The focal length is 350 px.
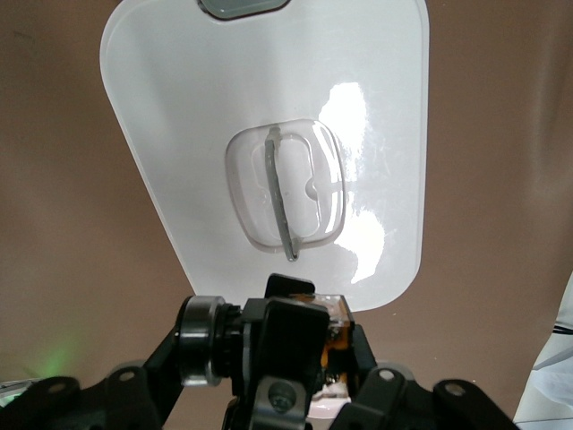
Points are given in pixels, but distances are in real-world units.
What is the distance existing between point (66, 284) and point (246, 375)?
55.1 centimetres

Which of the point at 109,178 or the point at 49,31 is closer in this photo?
the point at 49,31

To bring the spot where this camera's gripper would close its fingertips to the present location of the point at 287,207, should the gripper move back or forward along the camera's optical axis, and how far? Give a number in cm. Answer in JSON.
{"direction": "forward", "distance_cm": 14.5}

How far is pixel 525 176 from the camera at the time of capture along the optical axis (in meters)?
0.46

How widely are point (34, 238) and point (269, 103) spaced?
1.464 feet

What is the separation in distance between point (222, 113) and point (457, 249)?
42.8cm

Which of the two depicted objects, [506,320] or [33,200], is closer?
[33,200]

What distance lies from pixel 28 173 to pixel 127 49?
315 millimetres

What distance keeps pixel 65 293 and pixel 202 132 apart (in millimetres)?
456

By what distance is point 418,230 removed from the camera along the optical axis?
32.4 centimetres

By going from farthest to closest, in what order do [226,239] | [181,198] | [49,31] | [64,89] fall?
[64,89] > [49,31] > [226,239] > [181,198]

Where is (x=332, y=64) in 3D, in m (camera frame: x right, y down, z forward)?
(0.030, -0.108, 0.243)

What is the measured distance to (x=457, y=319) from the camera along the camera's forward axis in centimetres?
61.9

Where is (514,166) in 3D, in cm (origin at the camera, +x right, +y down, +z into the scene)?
(29.8, -7.0, 45.5)

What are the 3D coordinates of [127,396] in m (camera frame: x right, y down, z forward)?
(-0.046, 0.051, 0.098)

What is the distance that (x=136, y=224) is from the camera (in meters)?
0.49

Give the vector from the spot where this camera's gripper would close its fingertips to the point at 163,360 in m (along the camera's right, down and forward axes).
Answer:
(-0.035, -0.011, -0.040)

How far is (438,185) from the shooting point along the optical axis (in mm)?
471

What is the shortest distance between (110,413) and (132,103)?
22.8 centimetres

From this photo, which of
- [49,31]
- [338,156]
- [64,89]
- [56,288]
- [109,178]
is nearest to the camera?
[338,156]

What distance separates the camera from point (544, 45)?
37.9 cm

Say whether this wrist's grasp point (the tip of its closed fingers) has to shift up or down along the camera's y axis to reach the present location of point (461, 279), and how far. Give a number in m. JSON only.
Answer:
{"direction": "down", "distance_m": 0.038}

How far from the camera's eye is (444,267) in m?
0.55

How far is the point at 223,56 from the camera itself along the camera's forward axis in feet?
0.78

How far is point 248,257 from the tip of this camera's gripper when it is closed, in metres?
0.18

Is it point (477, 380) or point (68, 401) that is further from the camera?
point (477, 380)

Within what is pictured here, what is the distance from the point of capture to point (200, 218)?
1.035 ft
